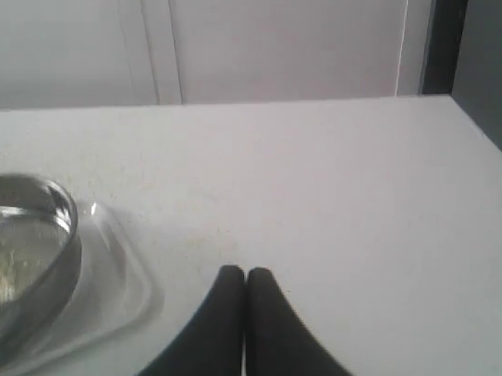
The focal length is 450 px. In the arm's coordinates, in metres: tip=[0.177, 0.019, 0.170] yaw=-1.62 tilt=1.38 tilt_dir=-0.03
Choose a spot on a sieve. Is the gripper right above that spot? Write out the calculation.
Sieve: at (16, 245)
Where the gripper would land: below the picture
Gap right in the picture ≈ -0.227 m
Gap up in the picture ≈ 0.247 m
Picture right, in the arm's axes = (cos(yaw), sin(yaw)) = (cos(-1.62), sin(-1.62)) = (-0.049, -0.999)
Picture up, in the arm's axes = (-sin(yaw), cos(yaw)) = (0.999, -0.049)
Move = gap right * picture right + gap up * picture up = -0.227 * (-0.049, -0.999) + 0.247 * (0.999, -0.049) = (0.258, 0.215) m
Target = tip + move = (0.177, 0.019) + (0.258, 0.215) = (0.435, 0.234) m
Distance to move = sqrt(0.258^2 + 0.215^2) = 0.336 m
Lined up (within 0.02 m)? 0.336 >= 0.02, so no
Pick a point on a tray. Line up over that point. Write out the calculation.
Tray: at (122, 272)
Where the gripper would land: below the picture
Gap right in the picture ≈ -0.125 m
Gap up in the picture ≈ 0.213 m
Picture right, in the arm's axes = (cos(yaw), sin(yaw)) = (cos(-1.62), sin(-1.62)) = (-0.049, -0.999)
Picture up, in the arm's axes = (-sin(yaw), cos(yaw)) = (0.999, -0.049)
Move = gap right * picture right + gap up * picture up = -0.125 * (-0.049, -0.999) + 0.213 * (0.999, -0.049) = (0.219, 0.114) m
Target = tip + move = (0.177, 0.019) + (0.219, 0.114) = (0.396, 0.133) m
Distance to move = sqrt(0.219^2 + 0.114^2) = 0.247 m
Lined up before the move (within 0.02 m)? 0.247 >= 0.02, so no
